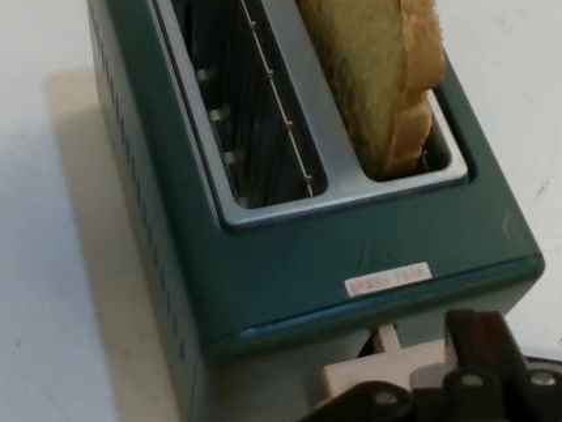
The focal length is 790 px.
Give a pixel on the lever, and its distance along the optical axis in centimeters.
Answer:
[375,370], 25.6 centimeters

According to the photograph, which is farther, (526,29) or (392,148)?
(526,29)

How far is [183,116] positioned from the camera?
0.28 metres

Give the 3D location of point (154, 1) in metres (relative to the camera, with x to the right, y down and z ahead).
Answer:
(-0.048, -0.080, 0.307)

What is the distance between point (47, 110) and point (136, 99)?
0.19m

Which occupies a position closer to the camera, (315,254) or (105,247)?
(315,254)

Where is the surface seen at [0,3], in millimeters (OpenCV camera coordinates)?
(-168, -125, 494)

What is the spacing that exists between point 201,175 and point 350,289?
0.211 ft

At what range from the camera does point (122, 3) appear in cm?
30.7

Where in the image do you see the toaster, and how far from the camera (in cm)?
(297, 258), 25.9 cm

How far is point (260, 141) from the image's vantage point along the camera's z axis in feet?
1.16

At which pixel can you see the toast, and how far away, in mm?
(375, 35), 272 mm

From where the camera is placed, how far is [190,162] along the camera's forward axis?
27.4 centimetres

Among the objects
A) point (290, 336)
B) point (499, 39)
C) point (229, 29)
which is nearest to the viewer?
point (290, 336)

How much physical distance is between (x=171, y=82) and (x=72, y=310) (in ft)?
0.54

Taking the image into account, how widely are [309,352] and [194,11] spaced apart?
0.17 metres

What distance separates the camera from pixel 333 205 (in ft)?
0.88

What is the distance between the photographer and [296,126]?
300 mm

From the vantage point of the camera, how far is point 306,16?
13.03 inches

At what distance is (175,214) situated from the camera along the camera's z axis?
10.50 inches
